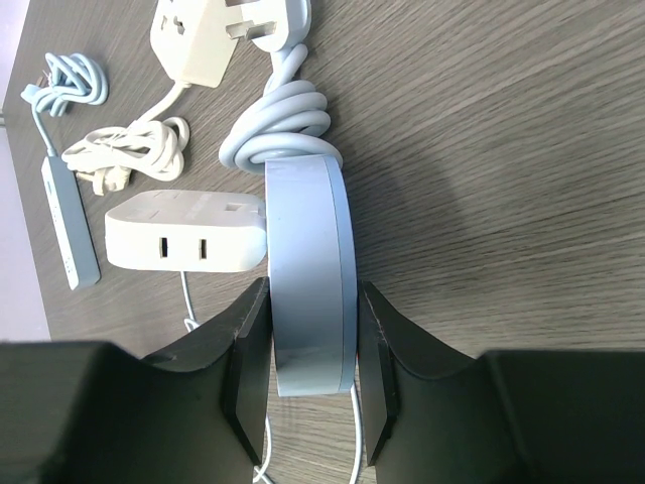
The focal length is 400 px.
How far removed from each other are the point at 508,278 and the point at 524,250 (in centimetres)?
1.3

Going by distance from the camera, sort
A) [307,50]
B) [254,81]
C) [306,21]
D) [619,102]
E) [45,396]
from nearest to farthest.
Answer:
1. [45,396]
2. [619,102]
3. [306,21]
4. [307,50]
5. [254,81]

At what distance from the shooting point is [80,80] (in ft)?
1.292

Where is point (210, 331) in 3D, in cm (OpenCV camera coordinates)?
(-2.6, 2.1, 9.1)

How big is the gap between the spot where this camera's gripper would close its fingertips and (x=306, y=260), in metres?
0.028

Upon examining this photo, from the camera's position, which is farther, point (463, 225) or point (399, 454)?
point (463, 225)

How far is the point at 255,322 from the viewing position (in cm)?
10.0

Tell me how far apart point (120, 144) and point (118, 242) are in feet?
0.776

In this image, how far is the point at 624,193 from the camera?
0.127m

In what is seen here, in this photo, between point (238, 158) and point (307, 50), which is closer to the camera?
point (238, 158)

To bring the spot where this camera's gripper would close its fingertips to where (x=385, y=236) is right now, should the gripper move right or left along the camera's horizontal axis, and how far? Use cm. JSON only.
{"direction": "right", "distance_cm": 3.3}

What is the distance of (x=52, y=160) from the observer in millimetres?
503

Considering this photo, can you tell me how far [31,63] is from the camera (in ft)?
1.927

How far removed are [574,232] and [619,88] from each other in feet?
0.157

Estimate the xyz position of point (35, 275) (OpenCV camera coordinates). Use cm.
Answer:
(-58.8, 7.0, 79.6)

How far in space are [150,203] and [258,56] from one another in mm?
134

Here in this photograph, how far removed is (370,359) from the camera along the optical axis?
0.094 metres

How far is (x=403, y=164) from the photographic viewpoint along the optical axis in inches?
7.11

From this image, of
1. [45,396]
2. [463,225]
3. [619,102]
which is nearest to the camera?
[45,396]

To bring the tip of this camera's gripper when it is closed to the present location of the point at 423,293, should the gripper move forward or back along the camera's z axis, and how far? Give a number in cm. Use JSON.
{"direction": "forward", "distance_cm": 3.3}

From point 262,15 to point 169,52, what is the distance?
0.094m

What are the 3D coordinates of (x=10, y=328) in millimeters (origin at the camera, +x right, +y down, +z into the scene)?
(-606, 167, 755)

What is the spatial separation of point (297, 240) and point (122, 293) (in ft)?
1.315

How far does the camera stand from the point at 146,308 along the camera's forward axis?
1.340ft

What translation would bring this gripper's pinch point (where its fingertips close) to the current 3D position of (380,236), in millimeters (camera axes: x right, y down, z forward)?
(31, -20, 45)

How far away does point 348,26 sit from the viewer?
19.1 centimetres

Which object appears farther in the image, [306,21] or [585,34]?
[306,21]
